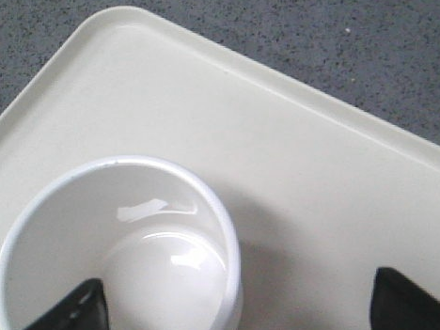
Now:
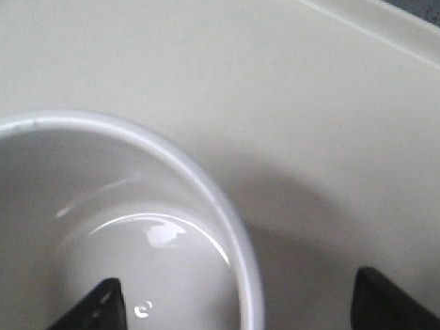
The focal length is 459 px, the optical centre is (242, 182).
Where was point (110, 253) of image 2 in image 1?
[141, 263]
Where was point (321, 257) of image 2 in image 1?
[287, 262]
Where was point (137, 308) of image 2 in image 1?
[160, 301]
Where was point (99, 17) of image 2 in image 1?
[133, 103]
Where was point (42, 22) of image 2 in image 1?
[93, 106]
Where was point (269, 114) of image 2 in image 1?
[251, 167]
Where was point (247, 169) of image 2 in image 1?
[236, 204]
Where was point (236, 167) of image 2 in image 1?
[229, 203]
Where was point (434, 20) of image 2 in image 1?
[361, 105]
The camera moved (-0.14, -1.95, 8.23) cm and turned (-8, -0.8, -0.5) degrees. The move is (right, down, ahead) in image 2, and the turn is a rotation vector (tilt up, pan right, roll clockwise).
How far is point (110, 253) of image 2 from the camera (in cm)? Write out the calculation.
Match in image 1: (141, 263)
Lens distortion: small
Corrected for the turn = (141, 263) rotated by (8, 0.8, 0.5) degrees = (149, 197)
Disparity in y = 197 - 253 = -56 px
Pixels from centre = 197 - 182 = 15 px
Depth = (focal length * move down - pixels from centre * move ahead) / disparity = (459 * (-1.95) - 15 * 8.23) / (-56) = (-895.05 - 123.45) / (-56) = -1018.5 / (-56) = 18.2 cm
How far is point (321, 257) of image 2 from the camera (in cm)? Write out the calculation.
Match in image 1: (287, 262)
Lens distortion: small
Corrected for the turn = (287, 262) rotated by (8, 0.8, 0.5) degrees = (292, 198)
Disparity in y = 198 - 257 = -59 px
Pixels from centre = 198 - 182 = 16 px
Depth = (focal length * move down - pixels from centre * move ahead) / disparity = (459 * (-1.95) - 16 * 8.23) / (-59) = (-895.05 - 131.68) / (-59) = -1026.73 / (-59) = 17.4 cm
